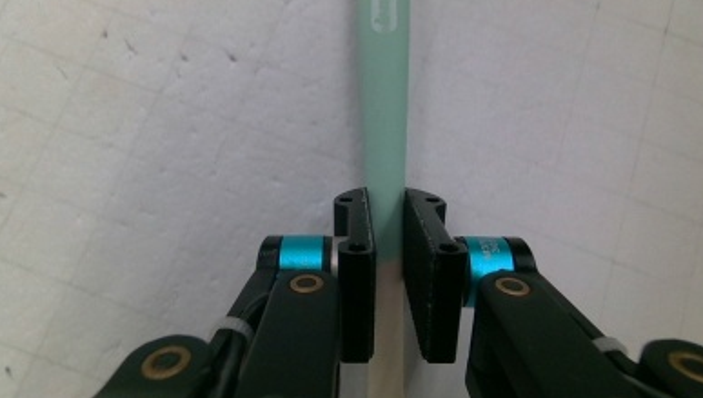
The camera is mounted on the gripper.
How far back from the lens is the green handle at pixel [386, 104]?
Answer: about 0.102 m
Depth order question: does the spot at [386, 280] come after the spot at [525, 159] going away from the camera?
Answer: nope
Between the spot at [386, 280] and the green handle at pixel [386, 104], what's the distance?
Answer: about 0.045 m
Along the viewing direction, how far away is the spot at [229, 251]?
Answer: about 0.111 m
